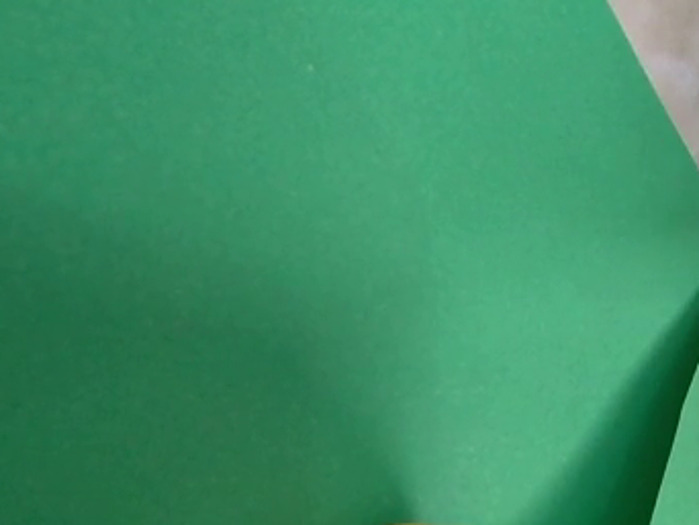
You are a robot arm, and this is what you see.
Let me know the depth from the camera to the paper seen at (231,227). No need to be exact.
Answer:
0.08 meters, roughly.
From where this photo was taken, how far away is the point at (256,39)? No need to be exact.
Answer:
0.08 meters from the camera.
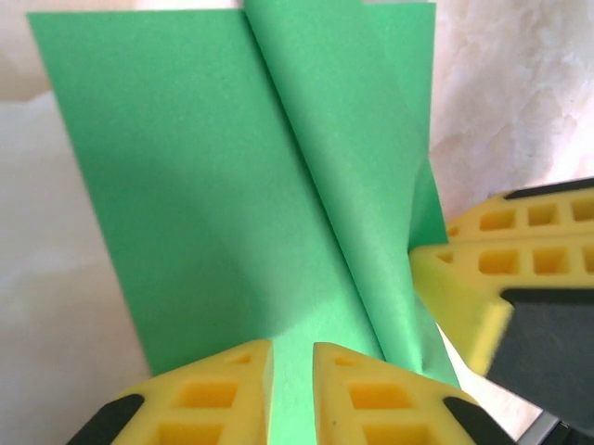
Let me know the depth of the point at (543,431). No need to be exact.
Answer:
0.33 meters, roughly.
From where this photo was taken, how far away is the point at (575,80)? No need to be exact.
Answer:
0.17 meters from the camera.
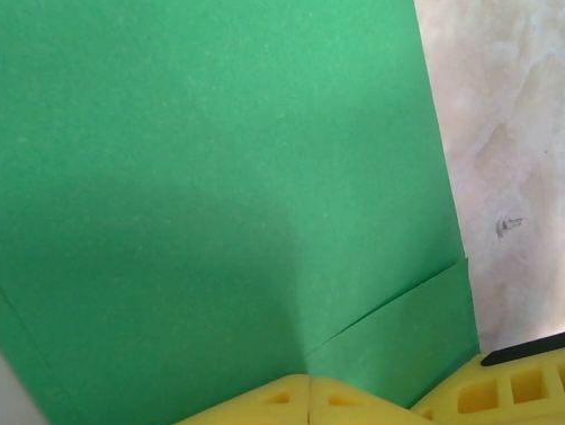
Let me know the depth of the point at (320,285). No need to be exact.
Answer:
0.09 meters, roughly.
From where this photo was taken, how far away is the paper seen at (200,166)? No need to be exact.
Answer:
0.08 meters from the camera.
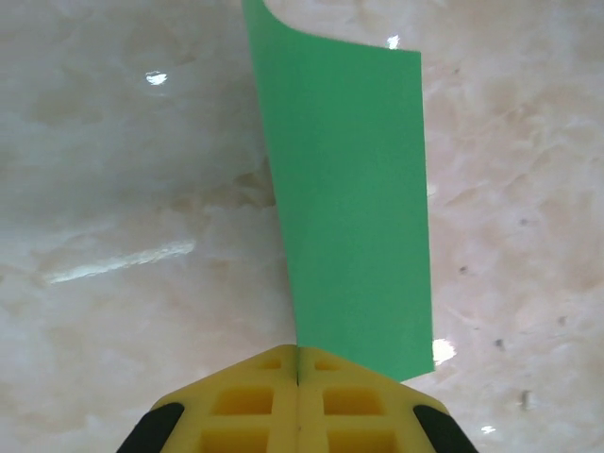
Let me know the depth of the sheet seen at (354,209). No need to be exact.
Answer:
0.20 meters, roughly.
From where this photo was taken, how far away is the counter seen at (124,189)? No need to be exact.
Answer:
0.19 meters from the camera.
